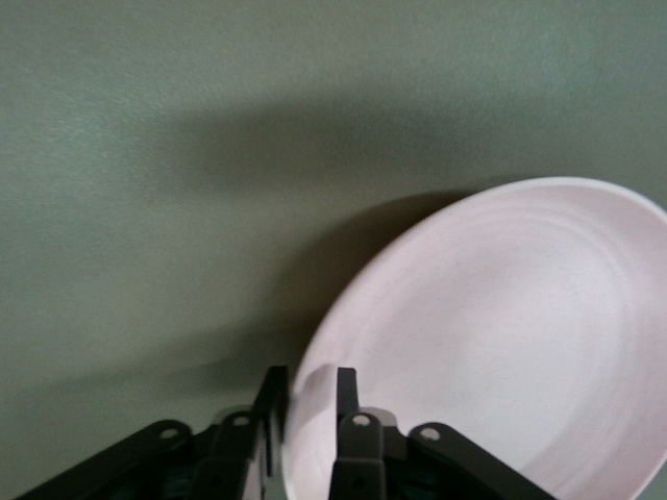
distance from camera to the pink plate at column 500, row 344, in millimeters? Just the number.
173

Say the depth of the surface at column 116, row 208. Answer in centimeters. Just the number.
14.1

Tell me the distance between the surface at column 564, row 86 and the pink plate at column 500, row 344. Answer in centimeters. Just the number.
10.9

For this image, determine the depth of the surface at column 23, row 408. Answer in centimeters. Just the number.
15.3

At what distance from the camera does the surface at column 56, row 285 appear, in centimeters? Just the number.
14.4

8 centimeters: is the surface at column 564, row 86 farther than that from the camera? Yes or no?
Yes

